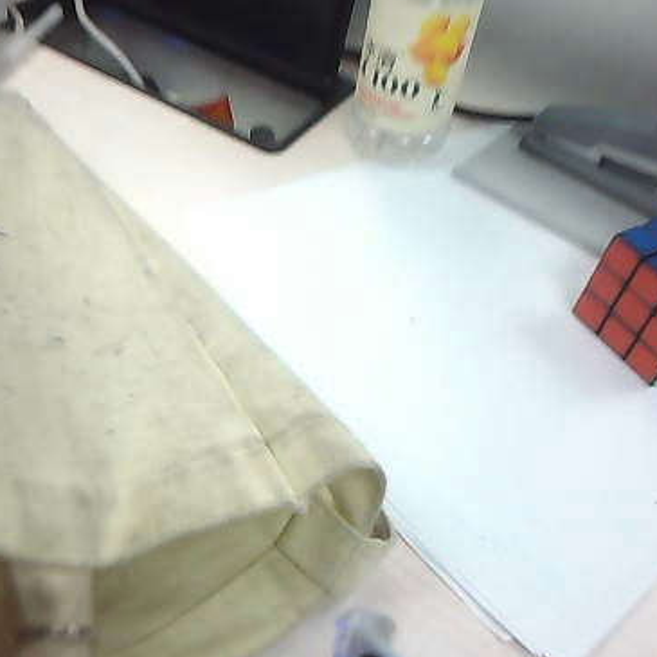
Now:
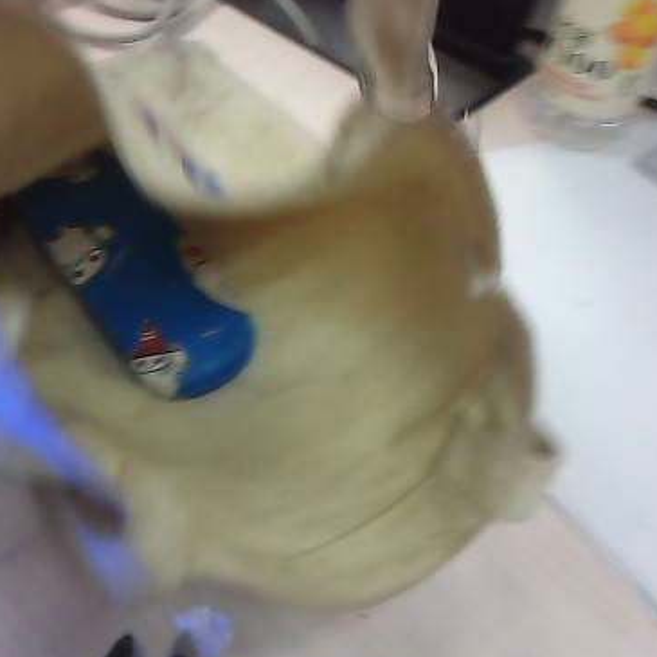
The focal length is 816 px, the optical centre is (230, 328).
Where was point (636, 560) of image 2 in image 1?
[475, 576]
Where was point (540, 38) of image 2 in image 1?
[357, 58]
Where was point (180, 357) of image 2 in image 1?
moved
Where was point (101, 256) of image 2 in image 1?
moved
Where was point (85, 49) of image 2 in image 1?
out of view
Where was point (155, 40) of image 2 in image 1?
out of view
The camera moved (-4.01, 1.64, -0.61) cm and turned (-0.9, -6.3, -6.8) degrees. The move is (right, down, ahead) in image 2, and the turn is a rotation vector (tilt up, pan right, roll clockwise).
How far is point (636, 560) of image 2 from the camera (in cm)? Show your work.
Same point in image 1: (475, 576)
Lens distortion: small
Without the rotation = (475, 576) rotated by (0.9, 6.3, 6.8) degrees = (543, 605)
Disparity in x = 543 - 636 = -93 px
Pixels from centre = 543 - 230 = 313 px
Depth = (focal length × move right - pixels from centre × move ahead) / disparity = (816 × (-4.01) - 313 × (-0.61)) / (-93) = (-3272.16 - (-190.93)) / (-93) = -3081.23 / (-93) = 33.1 cm
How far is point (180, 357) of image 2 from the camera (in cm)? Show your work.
Same point in image 1: it moved, so can't triangulate
Estimated depth ≈ 34.3 cm
